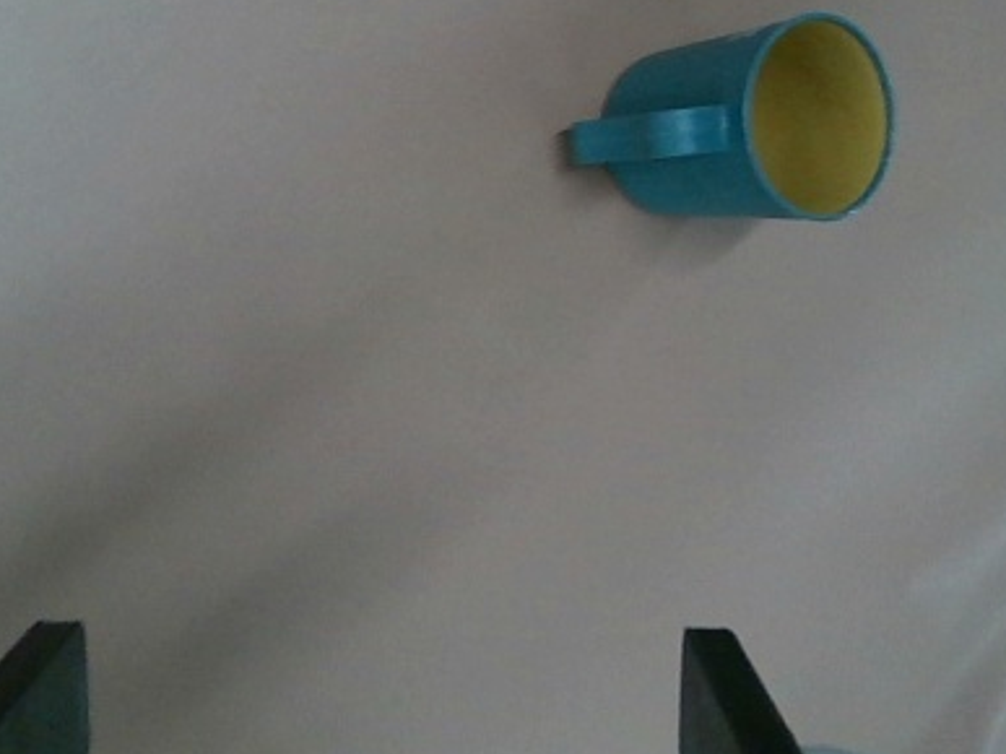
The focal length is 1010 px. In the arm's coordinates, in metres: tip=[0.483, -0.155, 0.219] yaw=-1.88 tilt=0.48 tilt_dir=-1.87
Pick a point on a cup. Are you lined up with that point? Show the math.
Cup: at (801, 144)
Spot straight below the gripper: (138, 399)
Gap right in the picture: about 0.265 m
Gap up in the picture: about 0.088 m
Picture right, in the arm's axes = (cos(yaw), sin(yaw)) = (cos(-1.88), sin(-1.88)) = (-0.304, -0.953)
Picture up, in the arm's axes = (-sin(yaw), cos(yaw)) = (0.953, -0.304)
Move = gap right * picture right + gap up * picture up = 0.265 * (-0.304, -0.953) + 0.088 * (0.953, -0.304) = (0.003, -0.279) m
Goal = tip + move = (0.483, -0.155) + (0.003, -0.279) = (0.486, -0.434) m
Distance to move = sqrt(0.003^2 + (-0.279)^2) = 0.279 m
Lined up (within 0.02 m)? 0.279 >= 0.02, so no
